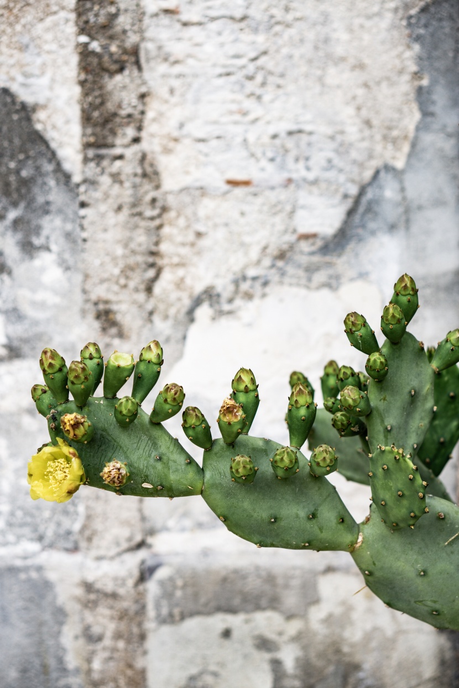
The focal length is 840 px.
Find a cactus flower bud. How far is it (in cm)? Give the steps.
Location: (300, 415)
Opposite edges: (298, 448), (302, 384)
Size in the image = √((302 - 298)² + (448 - 384)²) = 64 px
Real size ≈ 6.5 cm
Depth = focal length × real size / size in the image = 840 × 6.5 / 64 = 85.3 cm
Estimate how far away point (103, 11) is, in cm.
125.2
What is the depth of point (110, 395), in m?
0.825
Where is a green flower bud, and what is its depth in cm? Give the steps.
Location: (147, 370)
Opposite edges: (139, 403), (156, 340)
Size in the image = √((156 - 139)² + (403 - 340)²) = 65 px
Real size ≈ 6.4 cm
Depth = focal length × real size / size in the image = 840 × 6.4 / 65 = 82.7 cm
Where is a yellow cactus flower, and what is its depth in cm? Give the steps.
Location: (55, 472)
Opposite edges: (38, 499), (72, 447)
Size in the image = √((72 - 38)² + (499 - 447)²) = 62 px
Real size ≈ 5.8 cm
Depth = focal length × real size / size in the image = 840 × 5.8 / 62 = 78.6 cm
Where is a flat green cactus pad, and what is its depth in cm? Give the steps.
Location: (275, 500)
Opposite edges: (203, 465), (355, 541)
Size in the image = √((355 - 203)² + (541 - 465)²) = 170 px
Real size ≈ 17.0 cm
Depth = focal length × real size / size in the image = 840 × 17.0 / 170 = 84.0 cm
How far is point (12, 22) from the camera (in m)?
1.249
